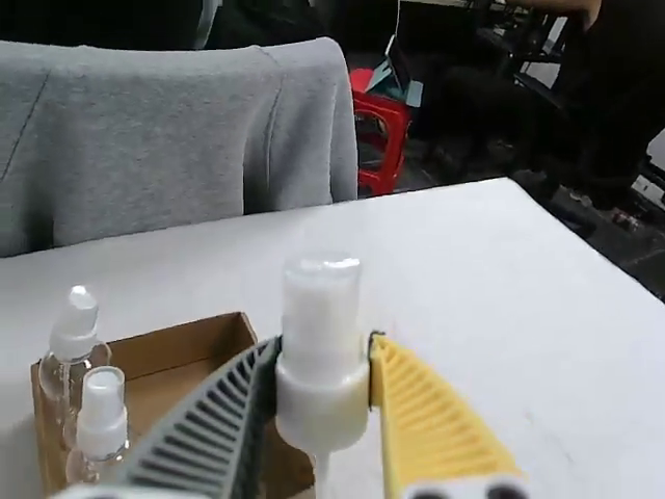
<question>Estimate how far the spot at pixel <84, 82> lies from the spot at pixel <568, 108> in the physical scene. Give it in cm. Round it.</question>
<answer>147 cm</answer>
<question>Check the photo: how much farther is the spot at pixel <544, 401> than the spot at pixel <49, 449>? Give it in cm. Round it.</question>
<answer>16 cm</answer>
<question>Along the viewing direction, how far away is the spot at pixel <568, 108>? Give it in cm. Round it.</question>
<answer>147 cm</answer>
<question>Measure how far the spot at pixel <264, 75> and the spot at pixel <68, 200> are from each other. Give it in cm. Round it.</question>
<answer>22 cm</answer>
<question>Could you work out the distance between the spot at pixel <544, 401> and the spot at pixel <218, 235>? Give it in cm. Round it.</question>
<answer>37 cm</answer>
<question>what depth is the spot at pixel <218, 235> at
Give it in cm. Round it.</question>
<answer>53 cm</answer>
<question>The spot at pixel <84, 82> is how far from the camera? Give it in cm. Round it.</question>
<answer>38 cm</answer>
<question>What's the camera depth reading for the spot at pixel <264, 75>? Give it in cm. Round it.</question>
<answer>46 cm</answer>
